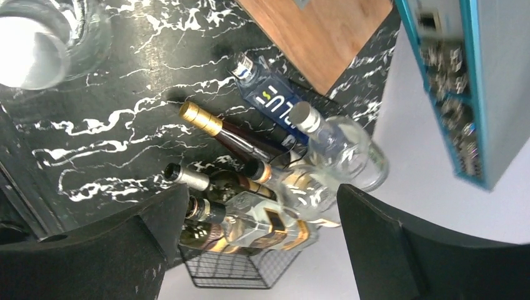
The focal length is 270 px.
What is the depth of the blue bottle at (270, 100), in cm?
41.2
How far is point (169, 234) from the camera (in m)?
0.12
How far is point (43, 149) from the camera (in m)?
0.36
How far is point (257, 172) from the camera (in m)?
0.35
